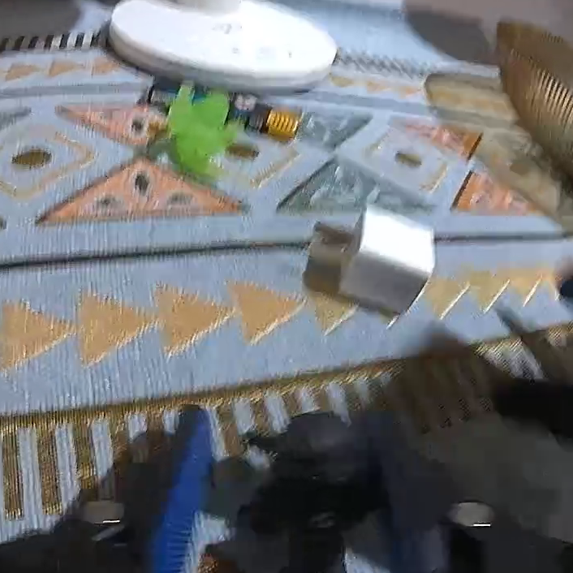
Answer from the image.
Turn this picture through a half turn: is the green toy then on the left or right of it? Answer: right
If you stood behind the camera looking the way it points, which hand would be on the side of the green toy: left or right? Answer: left
